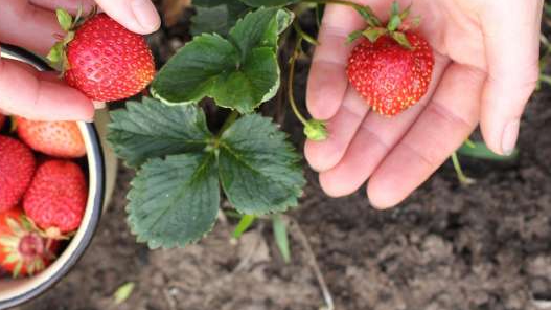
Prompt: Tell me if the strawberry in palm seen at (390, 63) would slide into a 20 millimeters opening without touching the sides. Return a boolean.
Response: False

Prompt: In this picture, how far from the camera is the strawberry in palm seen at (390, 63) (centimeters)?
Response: I'd estimate 48.0 centimeters.

